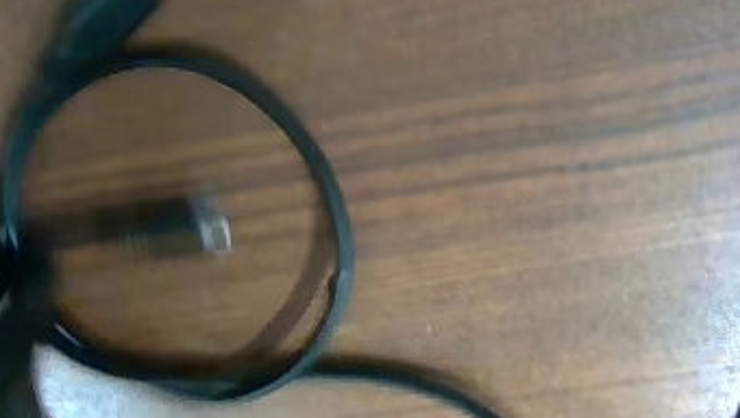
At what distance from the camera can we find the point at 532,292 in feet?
0.743

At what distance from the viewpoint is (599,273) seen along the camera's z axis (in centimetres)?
22.0

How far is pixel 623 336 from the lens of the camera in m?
0.225

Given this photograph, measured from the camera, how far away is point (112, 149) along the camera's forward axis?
9.46 inches

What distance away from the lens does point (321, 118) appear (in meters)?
0.223

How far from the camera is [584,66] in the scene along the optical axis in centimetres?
20.3

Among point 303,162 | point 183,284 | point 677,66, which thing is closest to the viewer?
point 677,66

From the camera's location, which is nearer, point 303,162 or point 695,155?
point 695,155

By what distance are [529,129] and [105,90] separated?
13.9 cm

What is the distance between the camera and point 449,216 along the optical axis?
22.4 cm

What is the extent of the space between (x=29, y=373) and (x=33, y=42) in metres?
0.125

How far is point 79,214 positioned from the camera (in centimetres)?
25.0

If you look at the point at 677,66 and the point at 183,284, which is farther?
the point at 183,284

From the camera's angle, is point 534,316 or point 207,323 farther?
point 207,323

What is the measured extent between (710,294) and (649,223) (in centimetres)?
3.0

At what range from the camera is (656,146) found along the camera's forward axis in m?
0.206

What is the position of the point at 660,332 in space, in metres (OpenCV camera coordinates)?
(0.091, 0.039, 0.222)

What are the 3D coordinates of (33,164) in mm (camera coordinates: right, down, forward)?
(-117, -16, 248)

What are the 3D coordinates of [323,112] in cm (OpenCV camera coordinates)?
(-1.5, -3.1, 22.2)

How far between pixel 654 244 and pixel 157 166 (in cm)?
16.2

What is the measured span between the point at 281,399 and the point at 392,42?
0.431 ft

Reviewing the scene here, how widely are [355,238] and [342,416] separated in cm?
6.7

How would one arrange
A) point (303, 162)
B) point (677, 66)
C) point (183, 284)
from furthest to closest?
1. point (183, 284)
2. point (303, 162)
3. point (677, 66)
